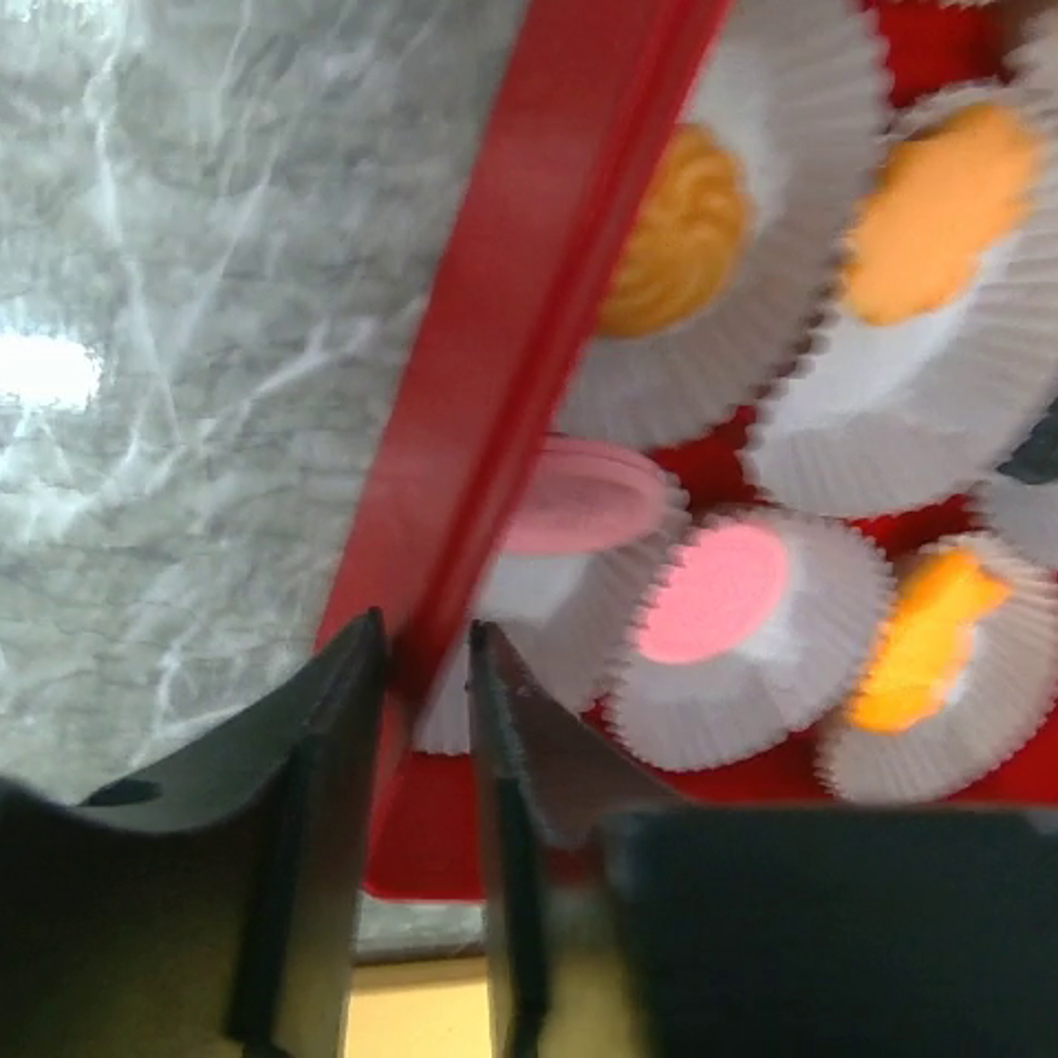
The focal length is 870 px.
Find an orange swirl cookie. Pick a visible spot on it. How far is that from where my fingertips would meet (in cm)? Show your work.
Where the fingertips would meet: at (425, 637), depth ≈ 14.9 cm
Orange swirl cookie: at (686, 241), depth ≈ 15.6 cm
Forward = object depth − fingertip depth = 15.6 − 14.9 = 0.7 cm
Right of the fingertips ≈ 4.7 cm
Down from the fingertips ≈ -7.1 cm
Straight-line distance = √(forward² + right² + down²) = √(0.7² + 4.7² + (-7.1)²) = 8.5 cm
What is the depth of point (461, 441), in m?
0.13
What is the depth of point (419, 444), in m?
0.15
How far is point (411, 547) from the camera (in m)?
0.15
